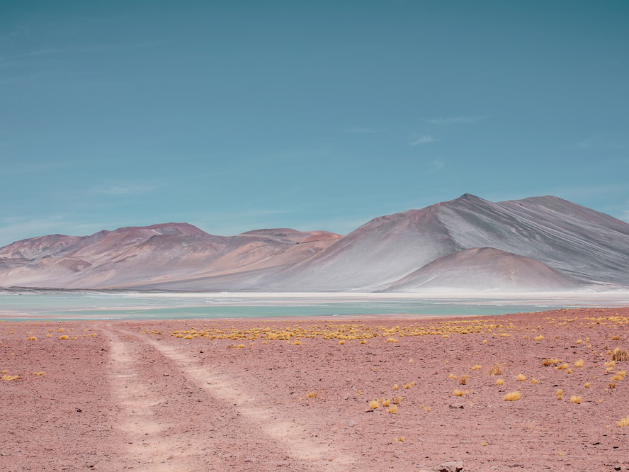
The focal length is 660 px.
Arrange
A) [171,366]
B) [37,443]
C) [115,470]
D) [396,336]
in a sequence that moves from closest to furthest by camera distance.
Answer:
[115,470], [37,443], [171,366], [396,336]

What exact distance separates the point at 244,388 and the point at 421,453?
5.83m

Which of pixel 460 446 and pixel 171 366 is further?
pixel 171 366

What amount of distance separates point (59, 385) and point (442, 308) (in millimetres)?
52434

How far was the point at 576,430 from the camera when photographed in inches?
374

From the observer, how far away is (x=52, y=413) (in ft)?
36.5

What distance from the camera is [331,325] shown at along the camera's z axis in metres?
33.9

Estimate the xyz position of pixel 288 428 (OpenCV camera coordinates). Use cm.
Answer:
(-39, 288, 982)

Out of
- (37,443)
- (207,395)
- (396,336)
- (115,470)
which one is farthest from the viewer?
(396,336)

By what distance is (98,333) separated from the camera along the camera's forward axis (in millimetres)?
28978

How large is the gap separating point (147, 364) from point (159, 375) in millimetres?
2360

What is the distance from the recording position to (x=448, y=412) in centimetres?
1092

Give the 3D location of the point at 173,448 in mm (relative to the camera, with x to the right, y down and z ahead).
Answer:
(-1870, 2824, 8748)

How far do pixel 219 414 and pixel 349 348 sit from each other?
1013 cm

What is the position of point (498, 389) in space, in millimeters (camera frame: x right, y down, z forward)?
(3638, 3038, 12964)

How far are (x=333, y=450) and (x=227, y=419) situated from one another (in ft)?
8.48

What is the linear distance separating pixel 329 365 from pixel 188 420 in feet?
22.2

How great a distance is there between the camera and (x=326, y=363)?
17091mm

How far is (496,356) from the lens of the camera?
58.0 ft

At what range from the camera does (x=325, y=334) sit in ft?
86.3

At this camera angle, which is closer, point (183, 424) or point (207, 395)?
point (183, 424)

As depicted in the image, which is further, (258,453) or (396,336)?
(396,336)

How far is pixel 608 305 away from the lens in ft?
226
